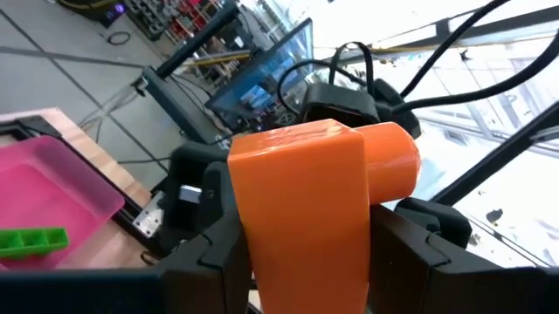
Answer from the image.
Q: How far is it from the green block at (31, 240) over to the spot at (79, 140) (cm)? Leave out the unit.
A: 33.6
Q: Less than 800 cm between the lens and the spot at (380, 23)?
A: yes
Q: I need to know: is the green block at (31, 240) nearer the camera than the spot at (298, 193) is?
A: no
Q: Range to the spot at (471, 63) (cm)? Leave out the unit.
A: 314.0
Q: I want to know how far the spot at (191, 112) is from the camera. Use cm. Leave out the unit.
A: 108.5
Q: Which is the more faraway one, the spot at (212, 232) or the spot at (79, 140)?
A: spot at (79, 140)
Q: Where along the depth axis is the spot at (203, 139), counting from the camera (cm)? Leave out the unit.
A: 103.5
